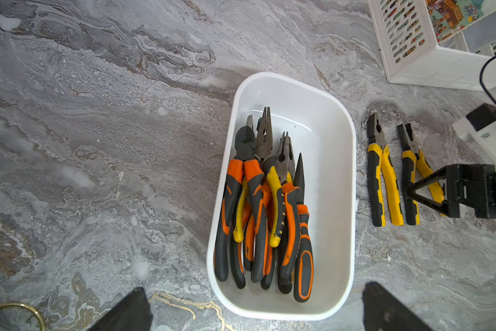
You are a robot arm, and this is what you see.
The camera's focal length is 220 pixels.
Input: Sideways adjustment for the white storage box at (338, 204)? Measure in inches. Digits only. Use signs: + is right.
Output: +4.0
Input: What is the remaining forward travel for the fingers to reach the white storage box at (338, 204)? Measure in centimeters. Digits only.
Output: 16.3
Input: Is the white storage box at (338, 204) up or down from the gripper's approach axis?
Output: down
